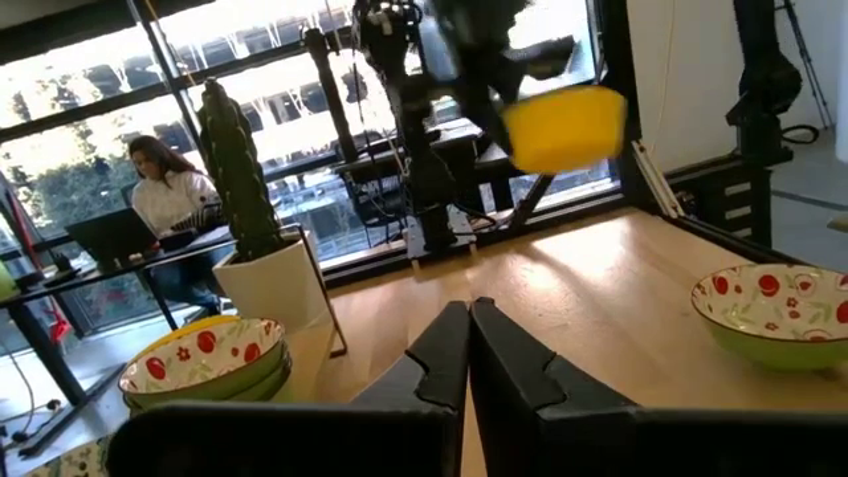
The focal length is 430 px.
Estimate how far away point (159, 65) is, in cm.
299.1
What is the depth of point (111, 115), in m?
3.079
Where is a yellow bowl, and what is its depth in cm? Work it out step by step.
Position in the image: (563, 127)
Edges: (558, 88), (578, 168)
Apparent size = √((578 − 558)² + (168 − 88)²) = 82 px
Physical size ≈ 7.9 cm
Depth = focal length × physical size / apparent size = 430 × 7.9 / 82 = 41.4 cm
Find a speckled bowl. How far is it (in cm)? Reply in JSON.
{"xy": [778, 314], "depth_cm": 37.7}
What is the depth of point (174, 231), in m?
2.161
